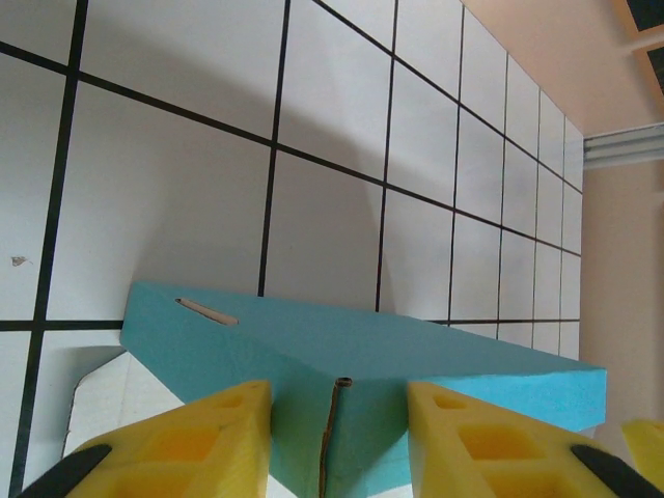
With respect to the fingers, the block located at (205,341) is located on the left.
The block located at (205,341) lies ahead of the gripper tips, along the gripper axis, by 3.4 centimeters.
